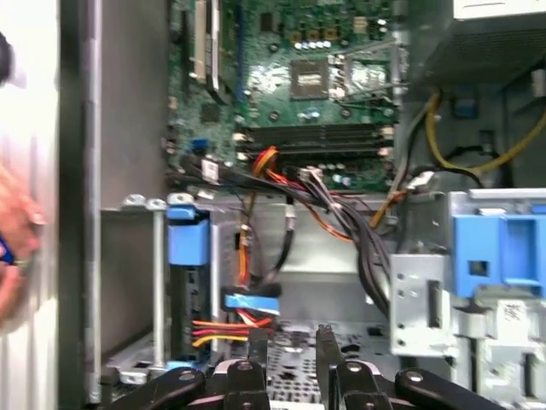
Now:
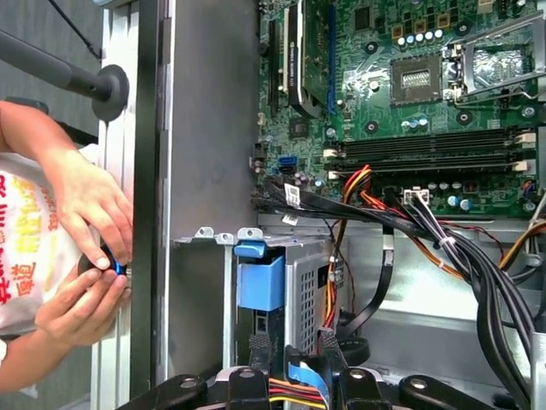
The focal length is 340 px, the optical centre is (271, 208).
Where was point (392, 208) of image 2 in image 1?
[293, 182]
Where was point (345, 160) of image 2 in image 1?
[252, 143]
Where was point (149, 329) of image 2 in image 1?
[78, 293]
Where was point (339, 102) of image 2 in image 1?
[246, 92]
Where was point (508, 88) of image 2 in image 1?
[375, 93]
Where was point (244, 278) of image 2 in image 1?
[174, 238]
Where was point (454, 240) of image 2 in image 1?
[340, 206]
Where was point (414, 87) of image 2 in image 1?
[308, 85]
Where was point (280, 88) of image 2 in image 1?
[191, 75]
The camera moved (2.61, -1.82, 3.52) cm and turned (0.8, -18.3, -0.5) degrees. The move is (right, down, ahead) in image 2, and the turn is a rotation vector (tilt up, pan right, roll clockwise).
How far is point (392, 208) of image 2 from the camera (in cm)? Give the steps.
In image 1: (293, 182)
Lens distortion: small
With the camera's turn undone = (293, 182) rotated by (-0.8, 18.3, 0.5) degrees = (409, 186)
Parallax in y = 186 - 208 = -22 px
Pixels from centre = 186 - 208 = -22 px
Depth = (focal length * move down - pixels from centre * move ahead) / parallax = (340 * (-1.82) - (-22) * 3.52) / (-22) = (-618.8 - (-77.44)) / (-22) = -541.36 / (-22) = 24.6 cm
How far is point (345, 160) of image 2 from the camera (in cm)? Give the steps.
In image 1: (252, 143)
Lens distortion: small
With the camera's turn undone = (252, 143) rotated by (-0.8, 18.3, 0.5) degrees = (363, 146)
Parallax in x = 363 - 345 = 18 px
Pixels from centre = 363 - 271 = 92 px
Depth = (focal length * move right - pixels from centre * move ahead) / parallax = (340 * 2.61 - 92 * 3.52) / 18 = (887.4 - 323.84) / 18 = 563.56 / 18 = 31.3 cm
